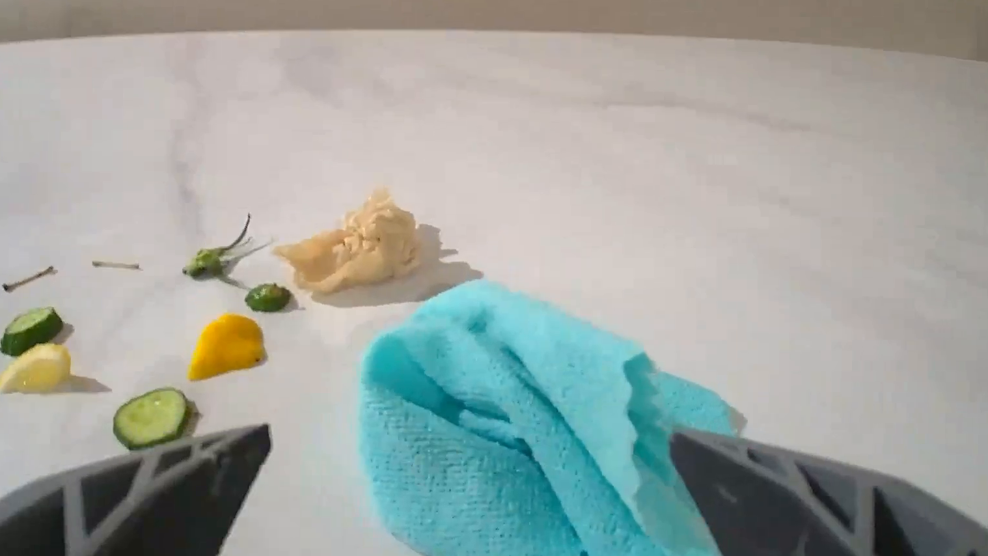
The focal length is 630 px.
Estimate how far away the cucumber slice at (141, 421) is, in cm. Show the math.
True size ≈ 2.9 cm
Opposite edges: (113, 431), (188, 406)
Size in the image = sqrt((188 - 113)^2 + (431 - 406)^2) = 79 px
Depth = focal length * true size / size in the image = 630 * 2.9 / 79 = 23.1 cm
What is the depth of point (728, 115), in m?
0.54
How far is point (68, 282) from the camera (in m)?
0.32
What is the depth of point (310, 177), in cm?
42.7
